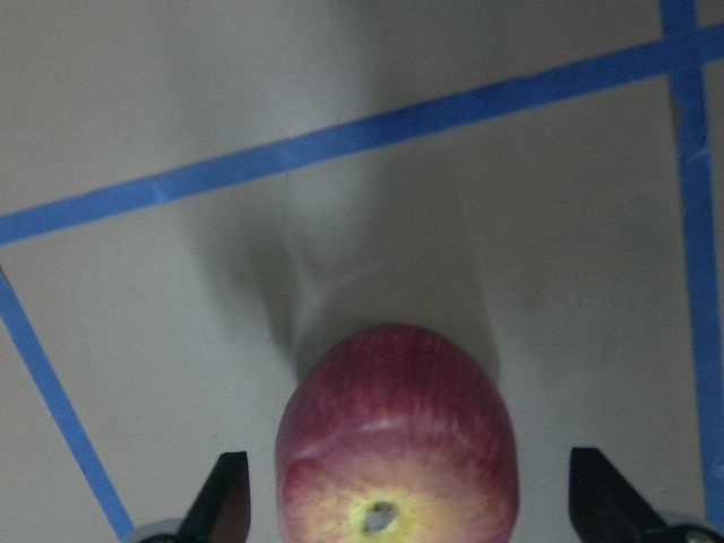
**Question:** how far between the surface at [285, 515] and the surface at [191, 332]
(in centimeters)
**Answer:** The actual distance between the surface at [285, 515] and the surface at [191, 332] is close to 7.2 cm.

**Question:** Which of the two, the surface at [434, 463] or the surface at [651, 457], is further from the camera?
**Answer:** Of the surface at [434, 463] and the surface at [651, 457], the one with the larger depth is the surface at [651, 457].

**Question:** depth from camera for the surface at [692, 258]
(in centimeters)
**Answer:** The surface at [692, 258] lies at roughly 17.4 cm from the camera.

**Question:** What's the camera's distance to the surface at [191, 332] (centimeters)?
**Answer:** As far as I can tell, the surface at [191, 332] is 18.9 cm from the camera.

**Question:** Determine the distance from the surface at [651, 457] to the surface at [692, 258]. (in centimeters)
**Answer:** The surface at [651, 457] and the surface at [692, 258] are 8.0 cm apart.

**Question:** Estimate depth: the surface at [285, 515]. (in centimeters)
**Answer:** The range from the camera to the surface at [285, 515] is 15.7 cm.

